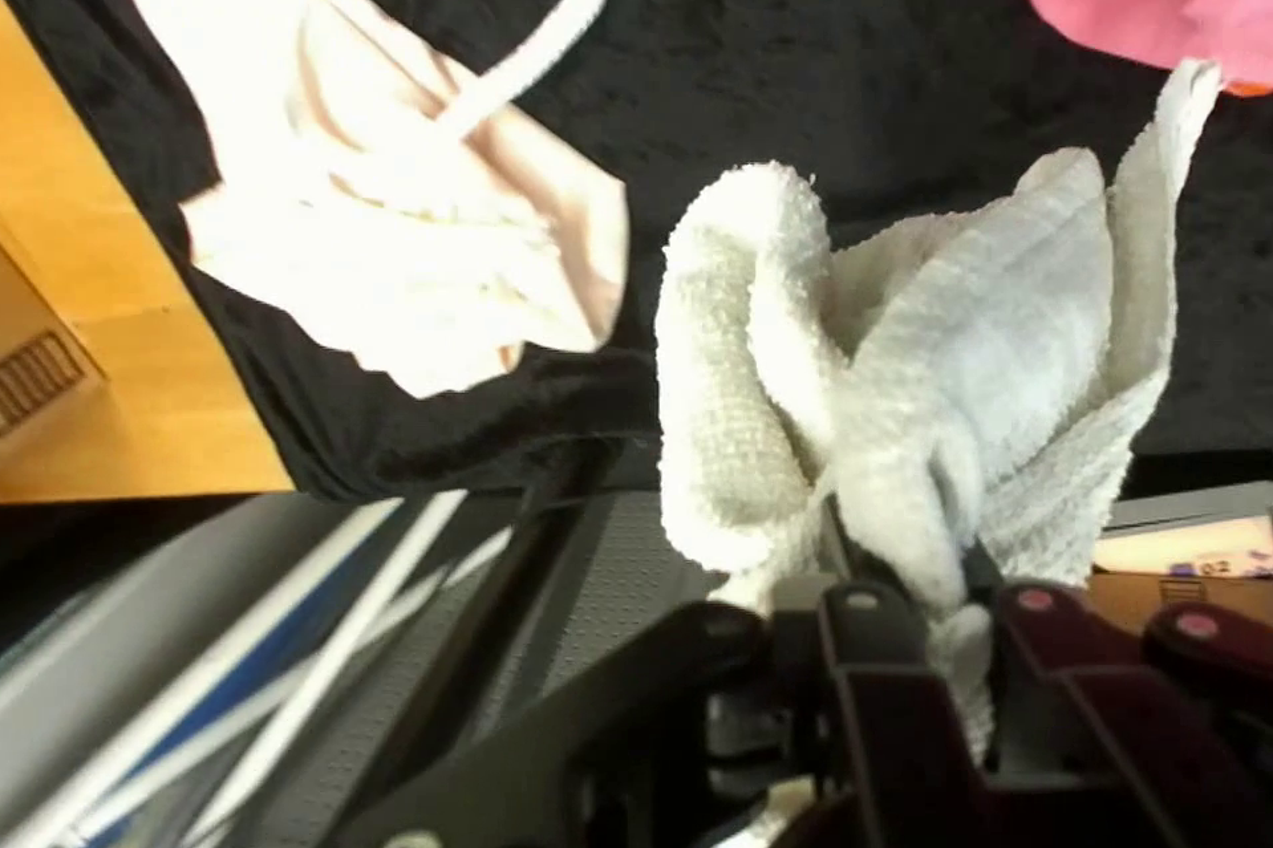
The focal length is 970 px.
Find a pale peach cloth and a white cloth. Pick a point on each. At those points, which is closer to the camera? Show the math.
Pale peach cloth: pixel (432, 236), depth ≈ 47.7 cm
White cloth: pixel (916, 372), depth ≈ 14.9 cm
Compare the depths: 14.9 < 47.7
Closer: white cloth
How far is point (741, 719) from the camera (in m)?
0.119
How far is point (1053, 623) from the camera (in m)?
0.123
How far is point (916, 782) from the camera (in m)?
0.087
